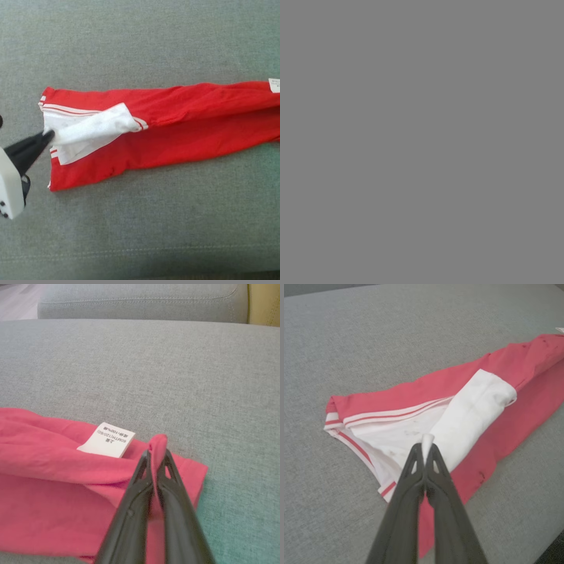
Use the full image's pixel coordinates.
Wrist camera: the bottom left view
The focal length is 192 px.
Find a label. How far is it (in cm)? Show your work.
Position in the image: (107, 440)
Opposite edges: (101, 454), (112, 424)
Size in pixels = √((112 - 101)² + (454 - 424)²) = 32 px
Actual size ≈ 2.2 cm
Depth = focal length · actual size / size in pixels = 192 · 2.2 / 32 = 13.2 cm
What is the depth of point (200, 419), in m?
0.180
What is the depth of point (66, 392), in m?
0.218
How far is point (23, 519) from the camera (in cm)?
14.2
